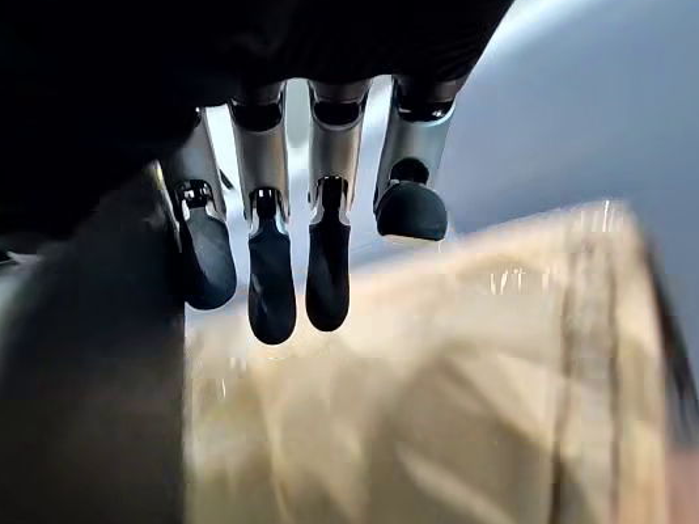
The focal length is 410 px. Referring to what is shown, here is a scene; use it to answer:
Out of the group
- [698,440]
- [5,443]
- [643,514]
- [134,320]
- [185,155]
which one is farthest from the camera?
[698,440]

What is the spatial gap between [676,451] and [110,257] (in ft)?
0.69

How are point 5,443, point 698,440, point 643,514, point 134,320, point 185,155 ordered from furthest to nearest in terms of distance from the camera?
point 698,440 → point 643,514 → point 185,155 → point 134,320 → point 5,443

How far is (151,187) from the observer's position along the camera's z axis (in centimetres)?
8.2

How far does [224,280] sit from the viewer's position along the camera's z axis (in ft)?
0.31

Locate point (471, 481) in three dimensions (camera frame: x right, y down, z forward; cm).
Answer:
(4.8, 8.7, 16.7)

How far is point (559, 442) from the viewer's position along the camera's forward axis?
17.0 cm

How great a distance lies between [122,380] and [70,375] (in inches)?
0.47

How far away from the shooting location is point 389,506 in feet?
0.60

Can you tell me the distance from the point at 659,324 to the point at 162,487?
0.20 meters

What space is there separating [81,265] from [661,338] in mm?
216

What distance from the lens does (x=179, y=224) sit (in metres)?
0.09

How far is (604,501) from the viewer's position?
0.520 ft

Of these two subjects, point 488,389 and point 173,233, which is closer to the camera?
point 173,233

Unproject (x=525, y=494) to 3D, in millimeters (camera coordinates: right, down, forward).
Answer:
(64, 85, 156)

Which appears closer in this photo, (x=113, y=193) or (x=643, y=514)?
(x=113, y=193)

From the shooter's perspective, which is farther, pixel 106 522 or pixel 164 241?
pixel 164 241

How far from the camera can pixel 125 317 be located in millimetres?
70

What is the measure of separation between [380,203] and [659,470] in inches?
5.74

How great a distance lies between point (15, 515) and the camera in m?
0.05

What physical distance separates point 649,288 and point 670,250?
35mm

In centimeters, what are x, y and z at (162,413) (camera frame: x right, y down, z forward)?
(-3.7, 3.0, 7.7)

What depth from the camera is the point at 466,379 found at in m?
0.20
